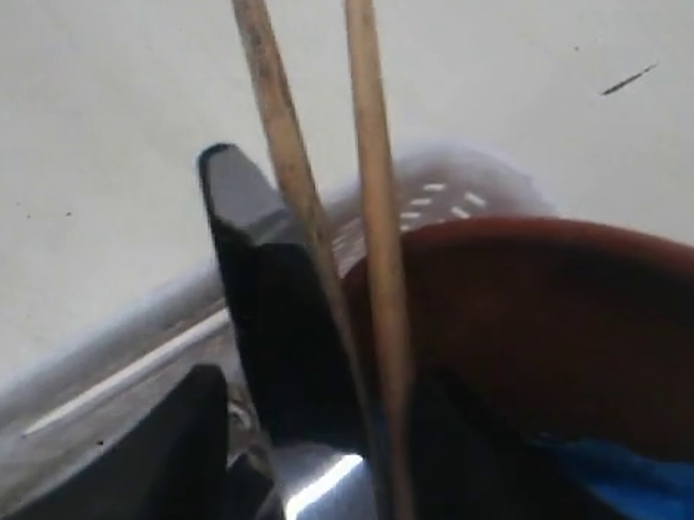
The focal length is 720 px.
**Question:** I need to know which is nearer the camera, pixel (420,180) or pixel (40,348).
**Answer:** Pixel (40,348)

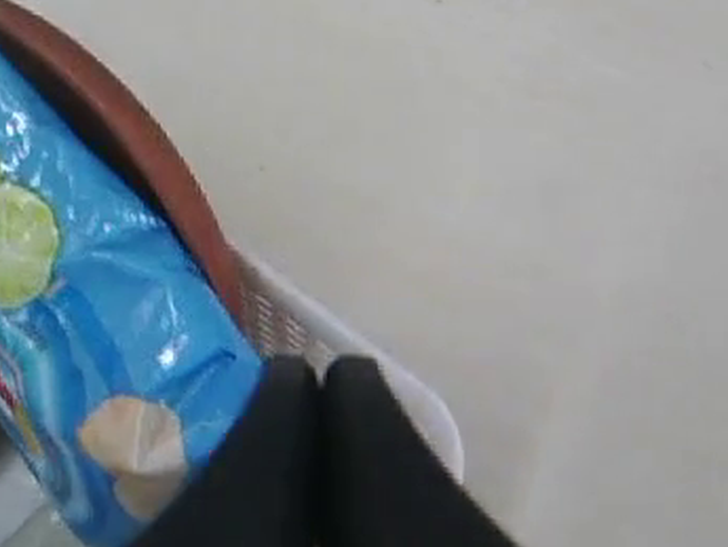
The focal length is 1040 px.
**Question:** I need to know which is nearer the camera, pixel (102,108) or pixel (669,364).
**Answer:** Pixel (102,108)

